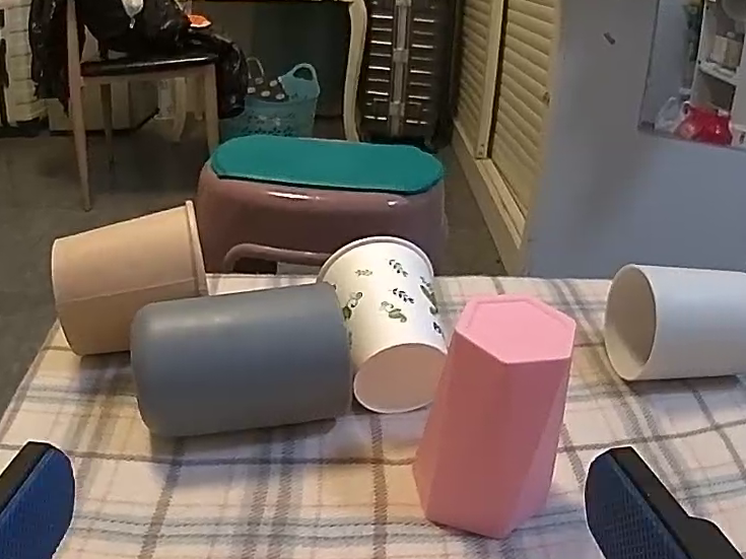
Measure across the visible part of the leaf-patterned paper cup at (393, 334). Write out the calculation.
Real span ~ 10.2 cm
Edges: (366, 238), (415, 410)
Span in pixels = sqrt((415 - 366)**2 + (410 - 238)**2) = 179 px
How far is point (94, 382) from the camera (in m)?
0.347
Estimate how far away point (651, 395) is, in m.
0.347
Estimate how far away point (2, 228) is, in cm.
169.4
